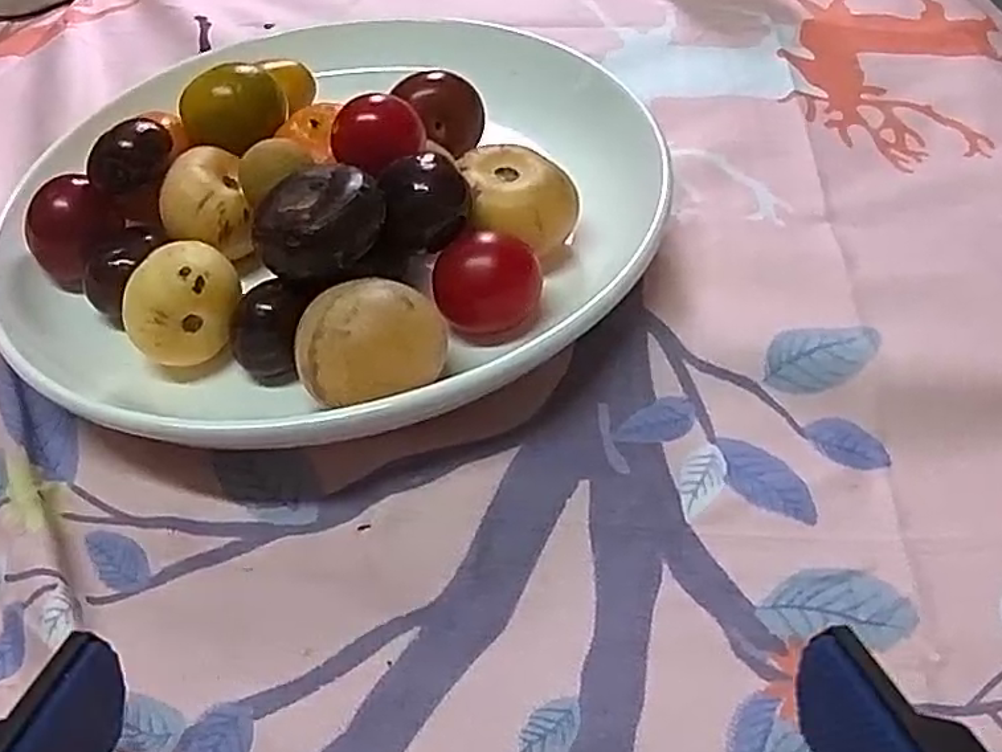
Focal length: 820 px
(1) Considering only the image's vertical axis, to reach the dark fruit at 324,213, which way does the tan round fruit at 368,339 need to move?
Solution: up
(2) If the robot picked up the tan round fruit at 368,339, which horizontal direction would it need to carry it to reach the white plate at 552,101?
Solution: right
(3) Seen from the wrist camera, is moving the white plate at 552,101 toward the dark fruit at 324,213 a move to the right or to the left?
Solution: left
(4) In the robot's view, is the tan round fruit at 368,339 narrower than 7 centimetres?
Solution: yes
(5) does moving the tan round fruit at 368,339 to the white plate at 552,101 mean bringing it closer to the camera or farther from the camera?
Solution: farther
